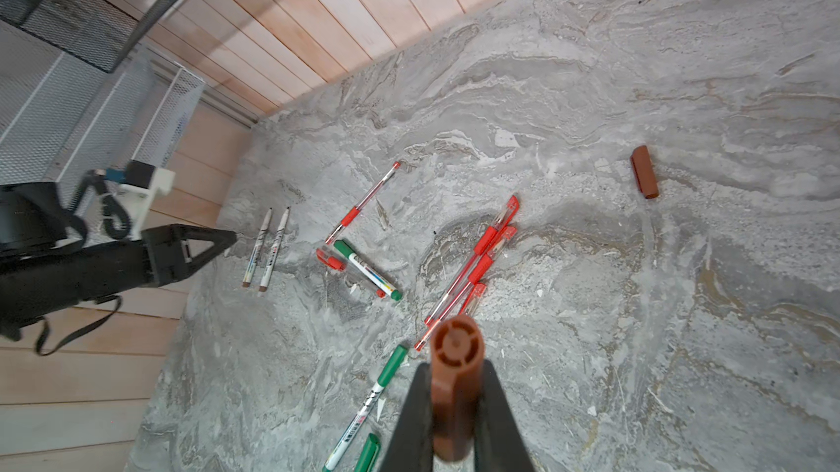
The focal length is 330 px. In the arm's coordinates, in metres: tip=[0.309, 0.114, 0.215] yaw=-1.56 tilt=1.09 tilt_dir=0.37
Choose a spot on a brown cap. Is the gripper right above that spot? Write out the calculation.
Brown cap: at (456, 343)
Where the gripper would land: (599, 384)
Offset right in the picture ≈ 0.017 m, ignoring height (the point only appears left of the landing spot because of the viewpoint)
Offset up in the picture ≈ 0.006 m
Picture right, in the arm's axes = (cos(yaw), sin(yaw)) = (cos(-1.56), sin(-1.56)) = (0.011, -1.000)
Picture up, in the arm's axes = (-sin(yaw), cos(yaw)) = (1.000, 0.011)
Move = offset right × picture right + offset up × picture up = 0.017 × (0.011, -1.000) + 0.006 × (1.000, 0.011) = (0.006, -0.017) m
Target = tip + move = (0.309, 0.114) + (0.006, -0.017) = (0.315, 0.097) m
Distance to move = √(0.006² + (-0.017)²) = 0.018 m
Lined up (within 0.02 m)? 0.018 < 0.02, so yes
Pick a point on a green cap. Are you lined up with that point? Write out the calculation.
Green cap: at (400, 351)
Where the gripper would land: (599, 384)
Offset right in the picture ≈ -0.183 m
Offset up in the picture ≈ 0.029 m
Picture right, in the arm's axes = (cos(yaw), sin(yaw)) = (cos(-1.56), sin(-1.56)) = (0.011, -1.000)
Picture up, in the arm's axes = (-sin(yaw), cos(yaw)) = (1.000, 0.011)
Move = offset right × picture right + offset up × picture up = -0.183 × (0.011, -1.000) + 0.029 × (1.000, 0.011) = (0.027, 0.183) m
Target = tip + move = (0.309, 0.114) + (0.027, 0.183) = (0.336, 0.297) m
Distance to move = √(0.027² + 0.183²) = 0.185 m
Lined up (within 0.02 m)? 0.185 ≥ 0.02, so no
